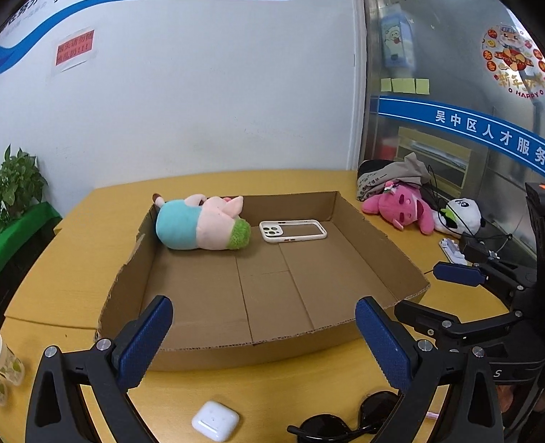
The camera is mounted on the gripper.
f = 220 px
The scene depth at the spot at <196, 183> is 81.0 centimetres.
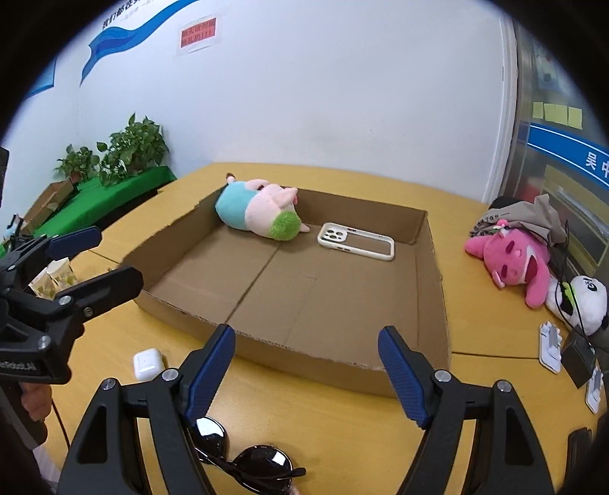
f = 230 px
The scene depth at the spot at <351, 257> is 41.6 centimetres.
